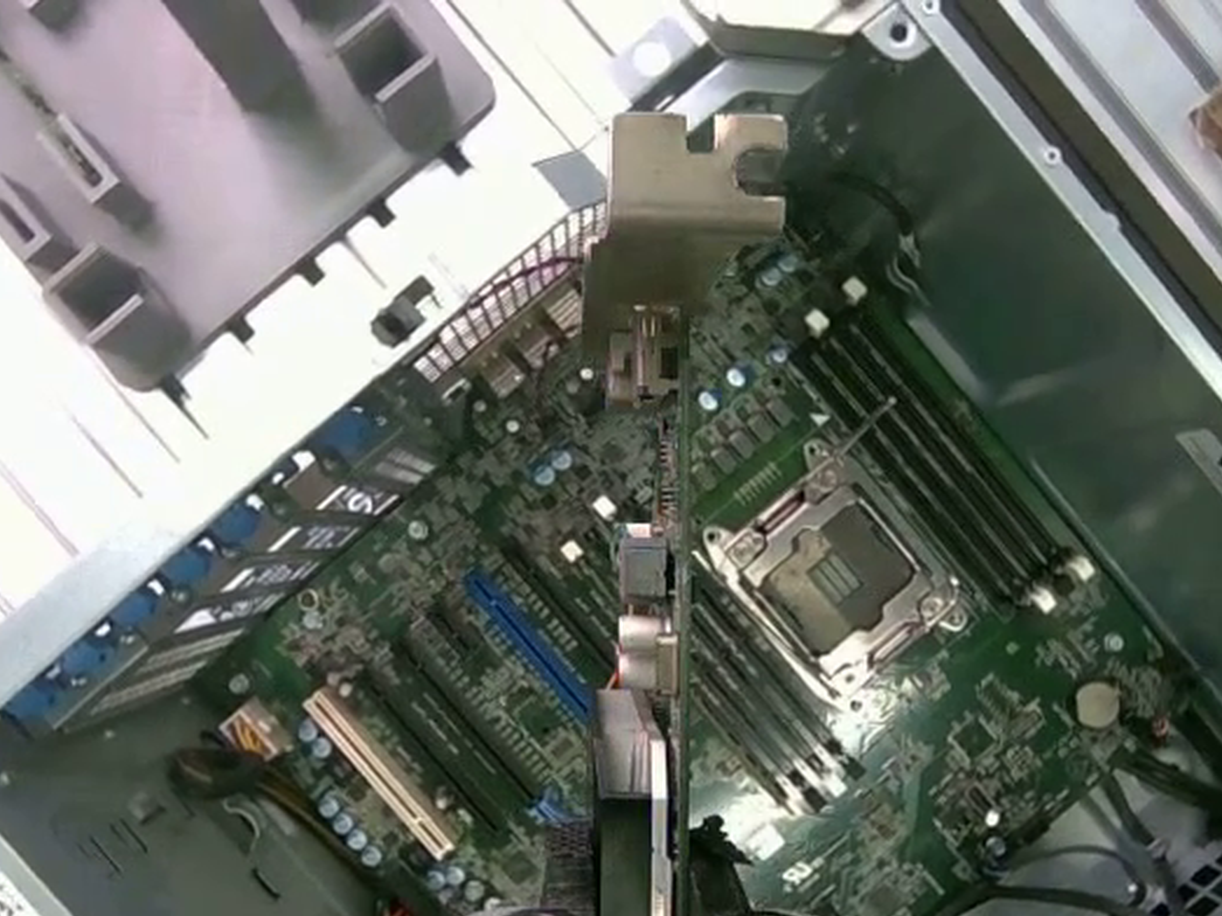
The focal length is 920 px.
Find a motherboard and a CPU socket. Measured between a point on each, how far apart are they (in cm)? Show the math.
Motherboard: pixel (919, 671), depth ≈ 38.9 cm
CPU socket: pixel (832, 571), depth ≈ 38.5 cm
Gap across the image ≈ 5.7 cm
Depth gap = 38.9 − 38.5 = 0.4 cm
Straight-line distance = √(gap across the image² + depth gap²) = √(5.7² + 0.4²) = 5.7 cm
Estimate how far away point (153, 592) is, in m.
0.270
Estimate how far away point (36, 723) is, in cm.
27.6
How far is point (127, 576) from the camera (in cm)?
23.7
